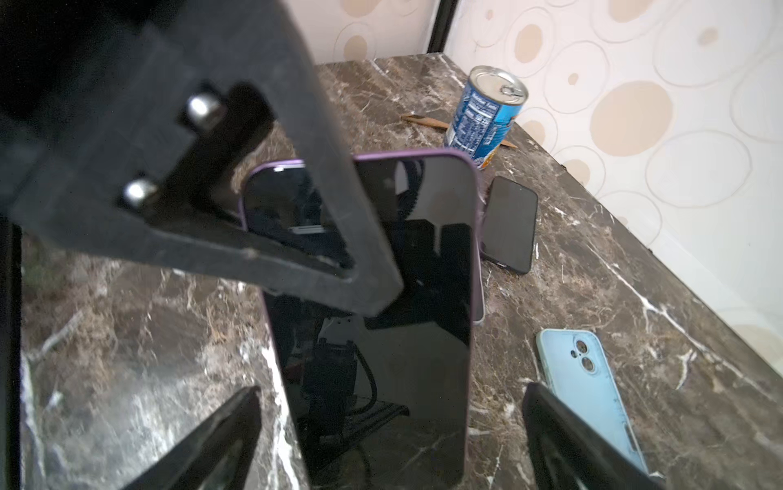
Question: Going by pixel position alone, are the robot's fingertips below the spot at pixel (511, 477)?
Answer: No.

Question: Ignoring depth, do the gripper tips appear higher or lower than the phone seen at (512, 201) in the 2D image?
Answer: Lower.

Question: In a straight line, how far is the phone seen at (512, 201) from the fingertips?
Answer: Around 38.0 cm.

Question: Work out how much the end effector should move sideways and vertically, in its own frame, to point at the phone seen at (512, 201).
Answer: Right 18.5 cm / down 4.5 cm.

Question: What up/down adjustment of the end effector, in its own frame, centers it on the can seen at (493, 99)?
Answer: Up 8.3 cm.

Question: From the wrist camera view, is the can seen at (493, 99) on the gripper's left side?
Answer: No.

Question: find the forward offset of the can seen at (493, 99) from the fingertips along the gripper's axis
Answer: Around 32.5 cm.

